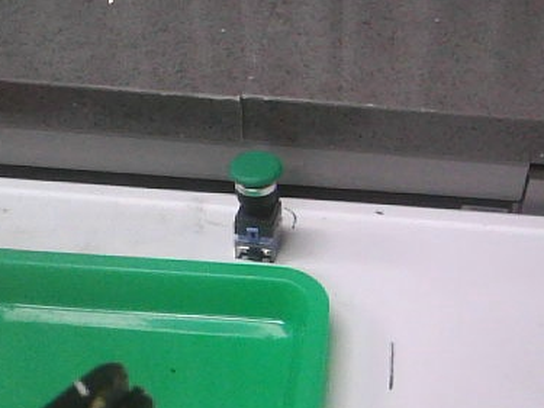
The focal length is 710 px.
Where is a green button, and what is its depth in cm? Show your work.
Pixel: (256, 169)
Opposite edges: (229, 169), (282, 169)
Span in the image = 282 - 229 = 53 px
Real span: about 3.6 cm
Distance = focal length * real span / span in the image = 710 * 3.6 / 53 = 48.2 cm
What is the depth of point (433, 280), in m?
0.52
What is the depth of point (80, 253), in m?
0.53
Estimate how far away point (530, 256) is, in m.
0.55
